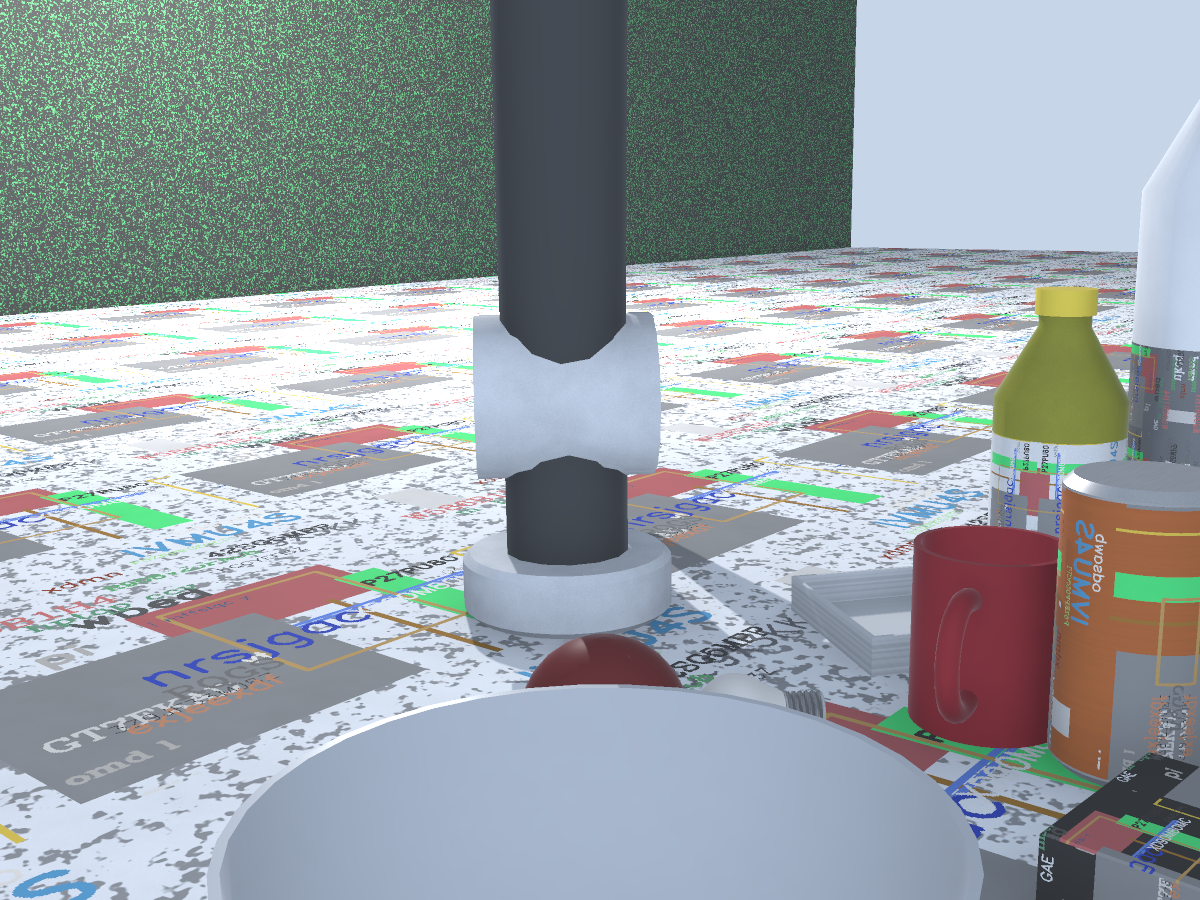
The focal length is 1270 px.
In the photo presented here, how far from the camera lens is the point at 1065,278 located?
339.5 centimetres

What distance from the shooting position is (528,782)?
41.9 cm

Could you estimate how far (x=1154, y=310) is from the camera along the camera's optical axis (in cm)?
64.1

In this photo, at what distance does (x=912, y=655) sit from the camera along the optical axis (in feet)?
1.874

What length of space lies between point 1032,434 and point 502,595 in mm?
287

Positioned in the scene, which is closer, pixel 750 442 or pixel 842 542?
pixel 842 542

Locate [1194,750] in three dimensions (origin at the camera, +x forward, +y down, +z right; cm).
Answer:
(49.5, 11.7, 23.1)

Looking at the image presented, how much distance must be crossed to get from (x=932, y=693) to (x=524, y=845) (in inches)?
8.82

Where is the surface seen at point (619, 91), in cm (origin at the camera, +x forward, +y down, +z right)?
(64.4, -18.1, 1.0)

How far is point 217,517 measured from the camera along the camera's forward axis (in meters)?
0.960

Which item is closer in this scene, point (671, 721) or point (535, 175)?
point (671, 721)

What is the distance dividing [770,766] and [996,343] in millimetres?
1693

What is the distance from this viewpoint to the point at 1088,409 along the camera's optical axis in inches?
24.70

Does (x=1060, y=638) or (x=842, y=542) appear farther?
(x=842, y=542)

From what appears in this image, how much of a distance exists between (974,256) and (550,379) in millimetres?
4199

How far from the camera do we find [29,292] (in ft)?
9.025

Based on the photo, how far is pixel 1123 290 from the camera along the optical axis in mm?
2971
